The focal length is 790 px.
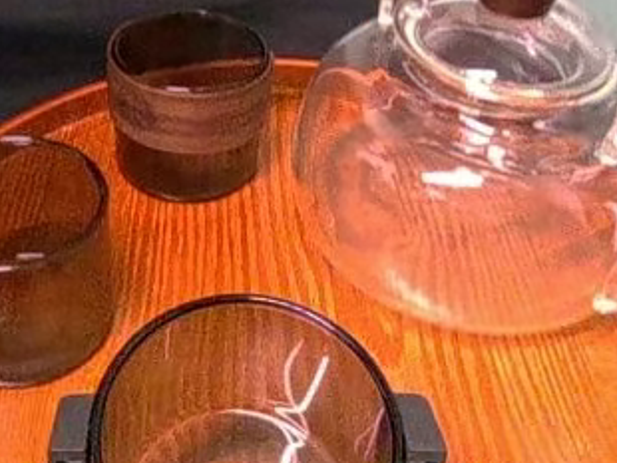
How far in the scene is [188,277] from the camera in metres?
0.305

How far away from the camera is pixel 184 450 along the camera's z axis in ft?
0.677

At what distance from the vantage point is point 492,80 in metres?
0.261

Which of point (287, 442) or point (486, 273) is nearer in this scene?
point (287, 442)

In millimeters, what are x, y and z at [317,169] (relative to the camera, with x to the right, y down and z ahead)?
(3, -23, 291)

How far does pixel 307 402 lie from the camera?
0.204 meters

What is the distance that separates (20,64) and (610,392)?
1.065ft

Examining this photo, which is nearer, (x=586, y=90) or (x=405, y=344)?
(x=586, y=90)

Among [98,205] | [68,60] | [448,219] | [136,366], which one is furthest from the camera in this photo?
[68,60]

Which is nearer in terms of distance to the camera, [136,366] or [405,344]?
[136,366]

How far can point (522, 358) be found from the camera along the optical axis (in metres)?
0.294

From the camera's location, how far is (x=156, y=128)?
1.004ft

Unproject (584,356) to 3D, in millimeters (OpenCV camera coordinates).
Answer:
(98, 45, 298)

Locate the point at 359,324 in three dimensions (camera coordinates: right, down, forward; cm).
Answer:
(1.8, 3.4, 29.6)

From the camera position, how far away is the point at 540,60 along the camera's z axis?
0.269m

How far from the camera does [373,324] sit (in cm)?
29.7

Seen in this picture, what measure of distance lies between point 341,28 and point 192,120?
0.204m

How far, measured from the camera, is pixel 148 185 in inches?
13.07

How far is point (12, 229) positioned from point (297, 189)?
110 millimetres

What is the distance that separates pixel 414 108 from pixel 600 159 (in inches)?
2.37

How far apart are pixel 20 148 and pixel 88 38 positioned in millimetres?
199

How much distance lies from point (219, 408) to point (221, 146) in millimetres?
135

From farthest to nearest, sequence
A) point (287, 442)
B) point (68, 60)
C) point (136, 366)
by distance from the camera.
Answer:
point (68, 60)
point (287, 442)
point (136, 366)
